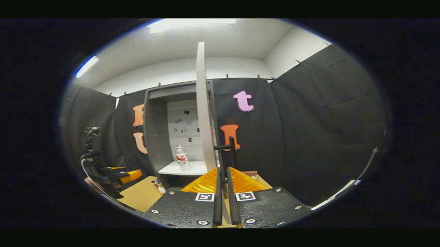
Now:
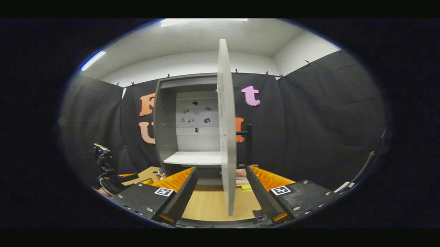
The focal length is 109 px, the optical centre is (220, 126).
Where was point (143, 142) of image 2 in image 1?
[139, 153]
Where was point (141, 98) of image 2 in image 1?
[134, 108]
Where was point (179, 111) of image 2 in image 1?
[171, 121]
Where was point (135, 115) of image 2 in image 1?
[129, 126]
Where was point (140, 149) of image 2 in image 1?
[137, 159]
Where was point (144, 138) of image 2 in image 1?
[140, 149]
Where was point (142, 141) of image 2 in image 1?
[138, 152]
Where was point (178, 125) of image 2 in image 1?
[171, 135]
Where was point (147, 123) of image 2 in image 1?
[141, 134]
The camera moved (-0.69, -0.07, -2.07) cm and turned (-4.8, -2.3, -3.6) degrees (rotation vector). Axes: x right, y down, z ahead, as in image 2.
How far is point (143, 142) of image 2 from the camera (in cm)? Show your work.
Same point in image 1: (139, 153)
Lens distortion: too large to triangulate
Depth by eye ~ 60.6 cm
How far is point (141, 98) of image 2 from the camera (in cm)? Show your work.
Same point in image 1: (134, 108)
Lens distortion: too large to triangulate
Depth by eye ~ 59.6 cm
